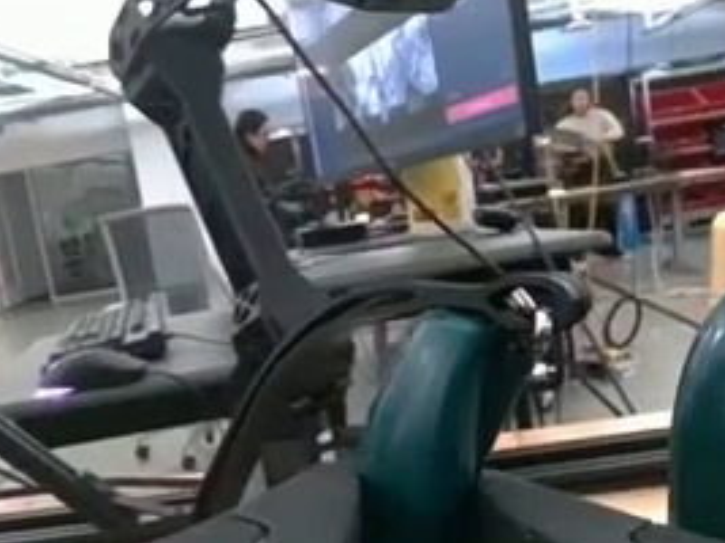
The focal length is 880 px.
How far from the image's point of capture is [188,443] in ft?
3.30

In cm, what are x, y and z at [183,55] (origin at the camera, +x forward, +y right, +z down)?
(68.0, -13.6, -16.1)

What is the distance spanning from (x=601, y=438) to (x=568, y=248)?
0.43m

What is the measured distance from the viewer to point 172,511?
67.3 centimetres

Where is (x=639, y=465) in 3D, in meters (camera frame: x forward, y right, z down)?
(0.649, 0.204, 0.143)

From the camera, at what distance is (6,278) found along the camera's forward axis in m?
4.45

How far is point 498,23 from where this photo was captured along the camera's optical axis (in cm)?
92.5

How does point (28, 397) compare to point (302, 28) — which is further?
point (302, 28)

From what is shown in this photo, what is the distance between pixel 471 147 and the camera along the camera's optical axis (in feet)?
3.32

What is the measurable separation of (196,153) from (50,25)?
4238 millimetres

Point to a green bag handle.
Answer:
[424,490]

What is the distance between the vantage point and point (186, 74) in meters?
0.68

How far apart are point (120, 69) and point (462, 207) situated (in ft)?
2.44

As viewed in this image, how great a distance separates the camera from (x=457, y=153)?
3.409ft

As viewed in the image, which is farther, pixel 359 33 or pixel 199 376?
pixel 359 33

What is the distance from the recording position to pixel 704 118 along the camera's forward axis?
5025 mm

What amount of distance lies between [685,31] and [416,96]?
4.39m

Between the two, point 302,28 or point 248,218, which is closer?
point 248,218
